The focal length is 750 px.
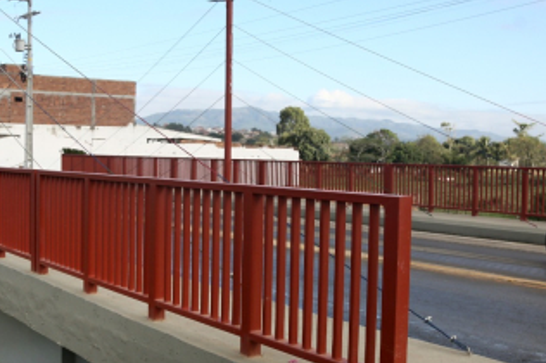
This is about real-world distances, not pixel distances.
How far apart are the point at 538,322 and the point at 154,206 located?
4281 mm

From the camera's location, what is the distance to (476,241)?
50.2 feet

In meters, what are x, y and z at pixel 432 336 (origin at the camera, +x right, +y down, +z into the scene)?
(1.47, 1.43, 7.03)

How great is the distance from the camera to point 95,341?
6.25 metres

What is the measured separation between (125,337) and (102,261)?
2.66 ft

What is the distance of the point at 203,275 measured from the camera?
516 cm

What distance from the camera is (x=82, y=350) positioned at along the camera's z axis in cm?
645

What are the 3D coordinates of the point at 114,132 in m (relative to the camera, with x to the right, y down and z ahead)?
(-15.05, -4.68, 70.75)

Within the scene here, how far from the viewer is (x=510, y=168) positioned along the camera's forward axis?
16.9m

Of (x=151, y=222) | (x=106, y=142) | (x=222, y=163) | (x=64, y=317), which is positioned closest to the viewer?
(x=151, y=222)

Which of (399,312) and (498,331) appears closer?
(399,312)

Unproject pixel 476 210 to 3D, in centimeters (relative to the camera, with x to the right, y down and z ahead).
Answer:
(472, 66, 1771)

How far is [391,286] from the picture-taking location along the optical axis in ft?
12.8

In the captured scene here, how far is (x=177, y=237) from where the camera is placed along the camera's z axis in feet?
17.5

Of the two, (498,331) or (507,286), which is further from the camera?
(507,286)

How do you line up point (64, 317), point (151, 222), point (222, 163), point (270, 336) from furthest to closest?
1. point (222, 163)
2. point (64, 317)
3. point (151, 222)
4. point (270, 336)

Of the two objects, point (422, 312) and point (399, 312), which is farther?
point (422, 312)

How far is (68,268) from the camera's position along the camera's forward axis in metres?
6.89

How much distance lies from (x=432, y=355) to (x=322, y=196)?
6.13 ft

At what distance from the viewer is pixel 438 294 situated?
30.2 ft

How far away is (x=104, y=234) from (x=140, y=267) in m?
0.65

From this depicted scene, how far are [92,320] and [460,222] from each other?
11.8 metres

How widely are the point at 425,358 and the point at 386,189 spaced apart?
13.7 metres
